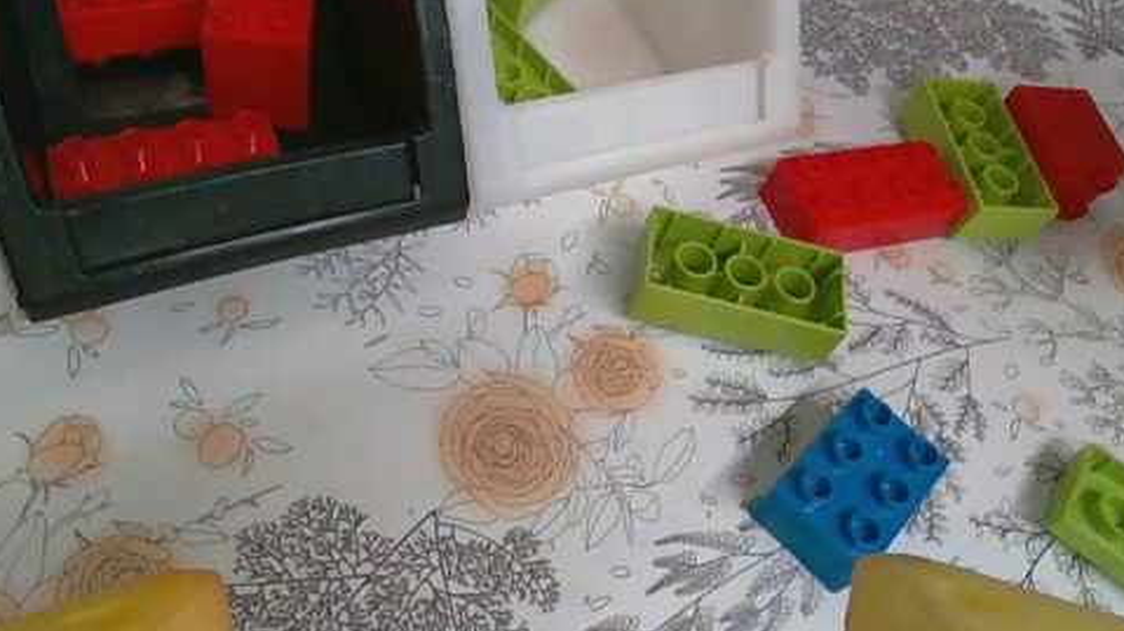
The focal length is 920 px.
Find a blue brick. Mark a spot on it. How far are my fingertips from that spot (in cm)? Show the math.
Where the fingertips would meet: at (539, 610), depth ≈ 9.4 cm
Blue brick: at (850, 496), depth ≈ 24.7 cm
Forward = object depth - fingertip depth = 24.7 - 9.4 = 15.3 cm
Right of the fingertips ≈ 8.7 cm
Down from the fingertips ≈ 2.5 cm
Total distance = √(forward² + right² + down²) = √(15.3² + 8.7² + 2.5²) = 17.8 cm
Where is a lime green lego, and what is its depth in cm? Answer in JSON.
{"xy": [1115, 519], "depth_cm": 27.3}
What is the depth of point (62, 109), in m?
0.29
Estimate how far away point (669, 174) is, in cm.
32.7
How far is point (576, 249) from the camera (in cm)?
30.1
